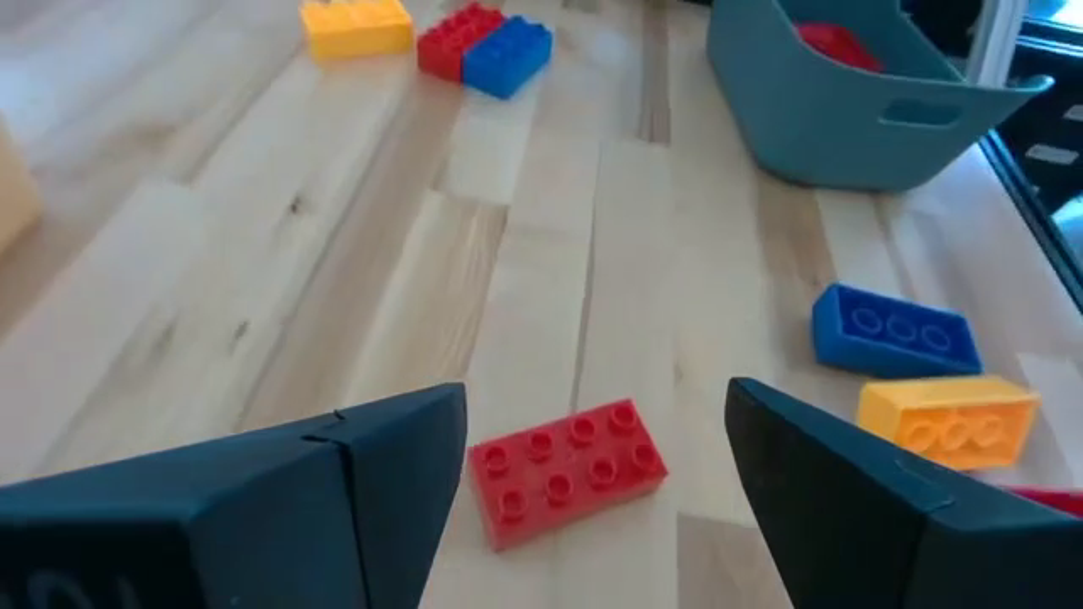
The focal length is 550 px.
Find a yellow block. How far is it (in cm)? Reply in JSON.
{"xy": [356, 27], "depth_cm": 33.5}
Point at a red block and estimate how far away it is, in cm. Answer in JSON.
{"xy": [572, 466], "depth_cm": 18.6}
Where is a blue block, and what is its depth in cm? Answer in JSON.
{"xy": [885, 337], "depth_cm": 24.1}
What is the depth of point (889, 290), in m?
0.286
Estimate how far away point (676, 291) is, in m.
0.264
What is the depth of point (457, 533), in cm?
18.4
